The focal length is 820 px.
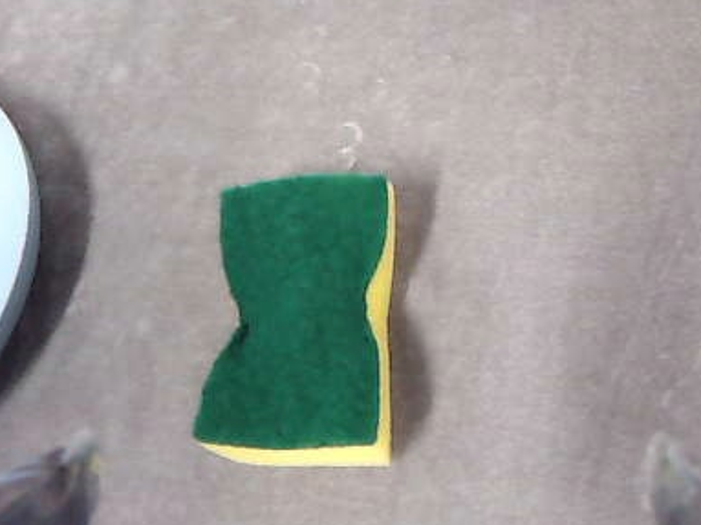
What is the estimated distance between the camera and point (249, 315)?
29.6 cm

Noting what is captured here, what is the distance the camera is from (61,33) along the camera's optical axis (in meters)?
0.427

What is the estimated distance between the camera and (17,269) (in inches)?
13.49

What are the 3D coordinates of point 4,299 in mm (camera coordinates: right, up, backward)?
(-140, -15, -339)

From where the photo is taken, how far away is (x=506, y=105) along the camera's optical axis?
0.328 metres

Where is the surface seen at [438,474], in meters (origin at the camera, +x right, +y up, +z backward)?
(0.030, -0.074, -0.282)

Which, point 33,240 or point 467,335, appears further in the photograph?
point 33,240

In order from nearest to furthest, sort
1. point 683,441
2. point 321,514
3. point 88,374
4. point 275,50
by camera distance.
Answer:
point 683,441
point 321,514
point 88,374
point 275,50

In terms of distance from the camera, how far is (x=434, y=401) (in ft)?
0.958

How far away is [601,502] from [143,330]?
192mm

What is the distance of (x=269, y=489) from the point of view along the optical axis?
0.984 ft

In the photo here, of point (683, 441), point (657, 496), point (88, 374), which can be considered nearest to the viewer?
point (657, 496)

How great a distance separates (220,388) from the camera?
286 mm

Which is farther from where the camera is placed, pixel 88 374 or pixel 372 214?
pixel 88 374

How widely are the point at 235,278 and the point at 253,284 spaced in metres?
0.011

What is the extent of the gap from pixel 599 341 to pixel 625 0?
14.1cm

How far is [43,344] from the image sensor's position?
35.7 cm

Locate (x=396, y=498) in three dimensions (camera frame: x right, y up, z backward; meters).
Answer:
(0.016, -0.082, -0.284)

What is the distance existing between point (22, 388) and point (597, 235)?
0.242 metres

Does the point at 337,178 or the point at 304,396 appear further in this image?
the point at 337,178

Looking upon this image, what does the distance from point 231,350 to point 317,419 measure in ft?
0.150

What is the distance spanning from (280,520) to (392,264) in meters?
0.102

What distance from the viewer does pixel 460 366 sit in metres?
0.294
